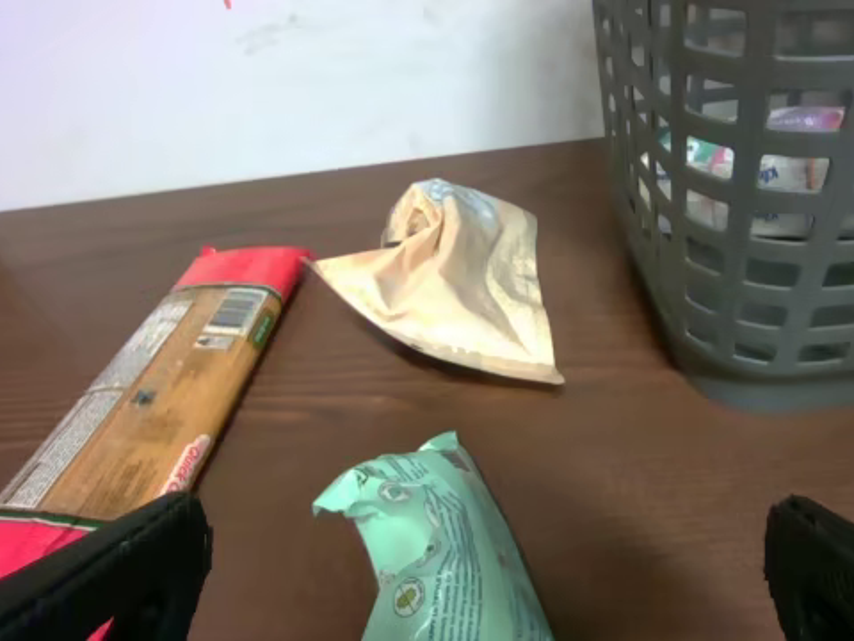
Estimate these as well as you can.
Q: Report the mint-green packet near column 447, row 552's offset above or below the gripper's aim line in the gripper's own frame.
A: down 9.3 centimeters
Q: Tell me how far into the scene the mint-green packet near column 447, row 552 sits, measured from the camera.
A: 20.7 centimeters
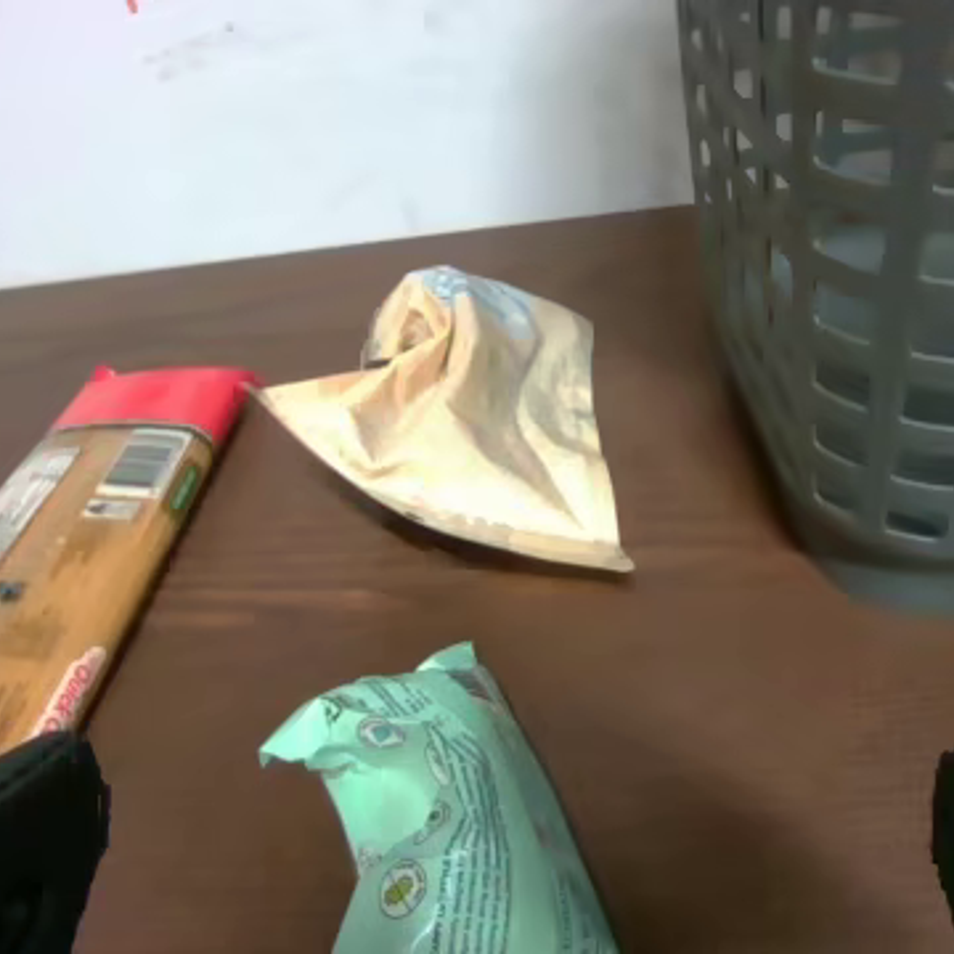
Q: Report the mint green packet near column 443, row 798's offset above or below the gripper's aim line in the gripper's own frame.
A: down 9.5 centimeters
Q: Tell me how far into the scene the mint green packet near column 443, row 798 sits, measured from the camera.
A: 21.5 centimeters
